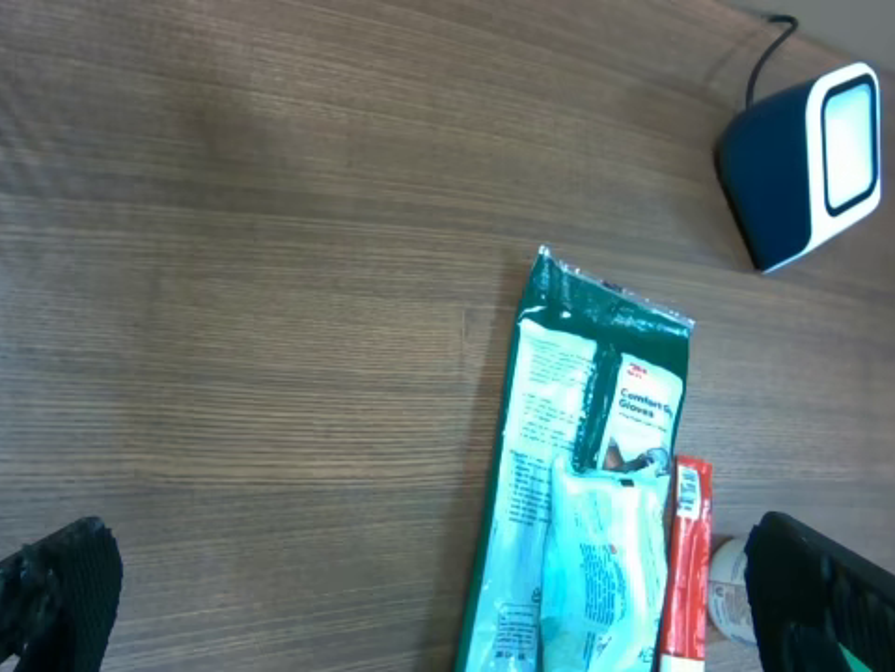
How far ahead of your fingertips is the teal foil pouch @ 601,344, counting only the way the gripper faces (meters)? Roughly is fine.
About 0.26 m.
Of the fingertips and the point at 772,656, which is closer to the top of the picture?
The fingertips.
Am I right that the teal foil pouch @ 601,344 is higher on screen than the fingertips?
Yes.
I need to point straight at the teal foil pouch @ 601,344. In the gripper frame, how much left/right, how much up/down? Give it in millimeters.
102 mm right and 95 mm down.
